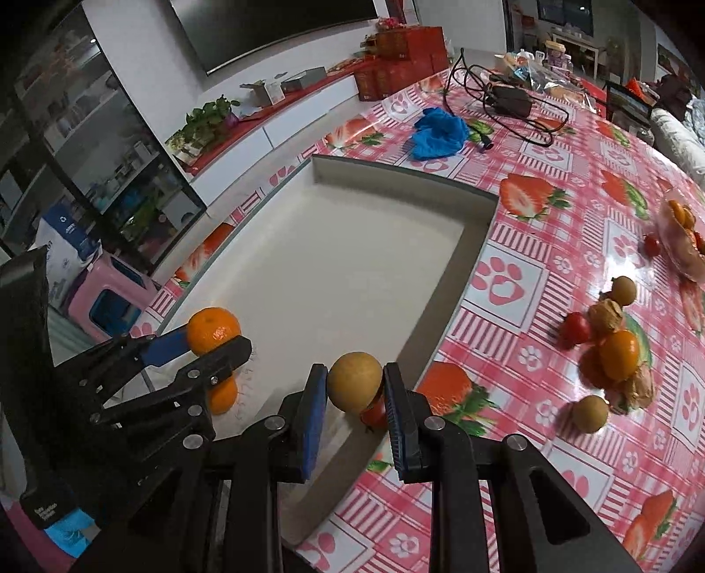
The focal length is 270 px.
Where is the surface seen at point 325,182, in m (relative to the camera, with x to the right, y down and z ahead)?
(-0.035, -0.137, 0.293)

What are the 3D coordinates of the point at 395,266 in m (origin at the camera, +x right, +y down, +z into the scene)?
(0.032, -0.028, 0.217)

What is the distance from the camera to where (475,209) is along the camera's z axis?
21.1 cm

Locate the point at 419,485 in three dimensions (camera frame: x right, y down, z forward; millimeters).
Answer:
(39, 113, 136)

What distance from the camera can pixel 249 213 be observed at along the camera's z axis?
9.52 inches

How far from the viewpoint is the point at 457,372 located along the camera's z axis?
0.17m

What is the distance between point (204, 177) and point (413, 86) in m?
1.27

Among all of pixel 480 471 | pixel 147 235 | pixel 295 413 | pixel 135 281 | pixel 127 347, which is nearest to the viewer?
pixel 480 471

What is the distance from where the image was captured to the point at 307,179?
0.28 m

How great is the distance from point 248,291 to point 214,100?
169.4 cm

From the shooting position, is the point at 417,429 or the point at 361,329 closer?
the point at 417,429

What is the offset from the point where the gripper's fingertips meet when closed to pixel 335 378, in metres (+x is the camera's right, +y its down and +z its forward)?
(-0.009, -0.005, -0.022)

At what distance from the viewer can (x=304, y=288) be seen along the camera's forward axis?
226 millimetres

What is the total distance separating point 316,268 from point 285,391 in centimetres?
10.8

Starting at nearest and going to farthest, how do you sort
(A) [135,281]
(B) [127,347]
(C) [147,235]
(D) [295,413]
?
(D) [295,413] < (B) [127,347] < (A) [135,281] < (C) [147,235]

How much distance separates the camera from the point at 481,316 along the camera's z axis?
0.18 metres

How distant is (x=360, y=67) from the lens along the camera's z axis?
1546 mm

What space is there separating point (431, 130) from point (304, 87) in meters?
1.72

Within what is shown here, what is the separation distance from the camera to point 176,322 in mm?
211

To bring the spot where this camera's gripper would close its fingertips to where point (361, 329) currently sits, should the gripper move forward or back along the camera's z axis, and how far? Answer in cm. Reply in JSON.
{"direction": "forward", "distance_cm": 6.7}

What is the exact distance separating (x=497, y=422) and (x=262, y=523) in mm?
154

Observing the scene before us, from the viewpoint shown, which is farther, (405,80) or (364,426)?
(405,80)

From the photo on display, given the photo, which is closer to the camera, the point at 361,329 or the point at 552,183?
the point at 361,329

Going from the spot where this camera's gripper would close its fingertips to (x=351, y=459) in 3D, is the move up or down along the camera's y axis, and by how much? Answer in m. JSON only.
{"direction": "down", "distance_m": 0.064}

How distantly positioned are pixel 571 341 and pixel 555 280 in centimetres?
5.5

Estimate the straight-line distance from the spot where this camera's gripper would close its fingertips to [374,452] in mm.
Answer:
59

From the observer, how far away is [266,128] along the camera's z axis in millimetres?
1325
